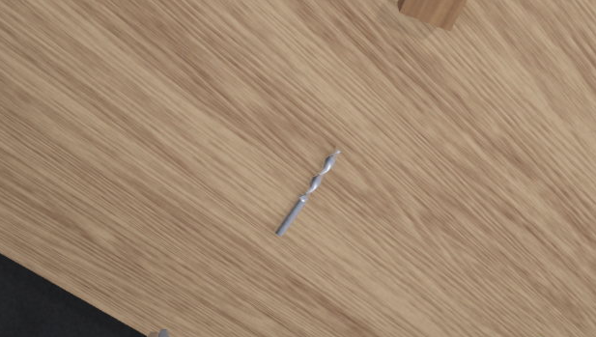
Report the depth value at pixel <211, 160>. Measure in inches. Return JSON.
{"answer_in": 15.1}
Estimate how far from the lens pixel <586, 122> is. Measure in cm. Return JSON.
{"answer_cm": 34.6}
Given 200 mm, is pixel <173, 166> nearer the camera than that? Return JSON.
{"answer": false}
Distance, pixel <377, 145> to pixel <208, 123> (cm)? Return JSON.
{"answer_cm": 11.4}
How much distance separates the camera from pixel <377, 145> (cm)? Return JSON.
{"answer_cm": 36.7}
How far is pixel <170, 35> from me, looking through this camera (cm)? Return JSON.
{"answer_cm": 33.2}
